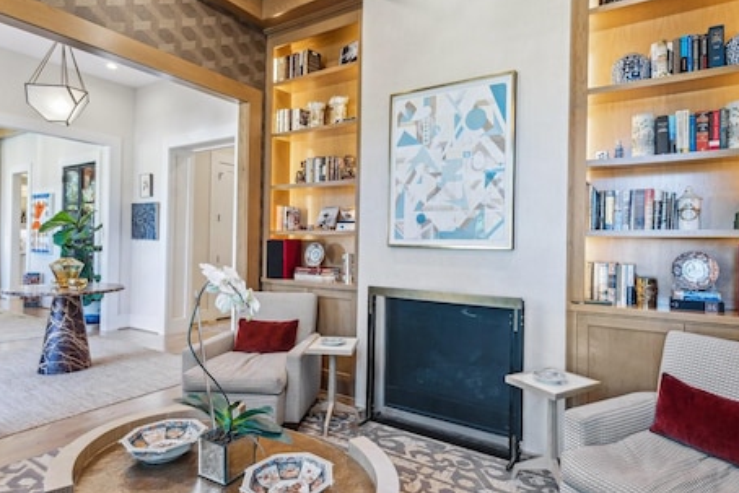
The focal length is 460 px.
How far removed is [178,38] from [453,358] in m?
2.98

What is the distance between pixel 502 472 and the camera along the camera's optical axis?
7.83 ft

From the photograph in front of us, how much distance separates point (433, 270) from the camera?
3.02m

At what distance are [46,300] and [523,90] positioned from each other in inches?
310

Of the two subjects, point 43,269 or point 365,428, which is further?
point 43,269

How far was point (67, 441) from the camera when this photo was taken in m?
2.79

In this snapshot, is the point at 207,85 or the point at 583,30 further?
the point at 207,85

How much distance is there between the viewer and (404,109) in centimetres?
313

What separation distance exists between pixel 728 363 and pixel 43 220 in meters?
8.67

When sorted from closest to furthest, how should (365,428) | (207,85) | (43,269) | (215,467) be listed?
(215,467) < (365,428) < (207,85) < (43,269)

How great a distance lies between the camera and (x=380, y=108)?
129 inches

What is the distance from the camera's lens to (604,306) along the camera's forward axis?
2.42m

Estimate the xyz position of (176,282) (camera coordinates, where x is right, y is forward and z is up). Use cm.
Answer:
(-239, 583, -45)

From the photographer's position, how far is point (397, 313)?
3.14 metres

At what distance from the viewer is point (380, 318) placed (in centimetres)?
324

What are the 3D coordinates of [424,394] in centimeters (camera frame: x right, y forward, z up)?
(37, 299, -97)

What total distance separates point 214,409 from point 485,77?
2355 millimetres

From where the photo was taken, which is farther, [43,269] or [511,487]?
[43,269]

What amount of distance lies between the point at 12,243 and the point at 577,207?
368 inches

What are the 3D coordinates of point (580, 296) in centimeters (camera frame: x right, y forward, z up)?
(119, 251, -28)

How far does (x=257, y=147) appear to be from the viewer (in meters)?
3.95

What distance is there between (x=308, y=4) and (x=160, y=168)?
3.22 metres

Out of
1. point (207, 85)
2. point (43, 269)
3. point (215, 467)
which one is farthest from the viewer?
point (43, 269)
